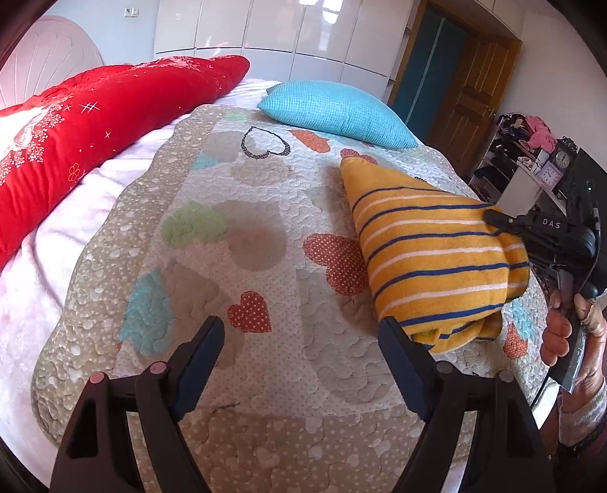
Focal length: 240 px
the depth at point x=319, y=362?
roughly 7.5 inches
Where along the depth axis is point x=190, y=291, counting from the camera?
roughly 8.4 inches
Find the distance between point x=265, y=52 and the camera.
roughly 56.9 inches
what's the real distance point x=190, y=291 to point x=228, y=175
roughly 9.0 inches
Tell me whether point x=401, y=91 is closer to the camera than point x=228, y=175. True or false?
false
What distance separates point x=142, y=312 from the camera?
roughly 7.2 inches
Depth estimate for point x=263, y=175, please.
roughly 15.1 inches
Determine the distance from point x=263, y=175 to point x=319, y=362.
roughly 12.1 inches
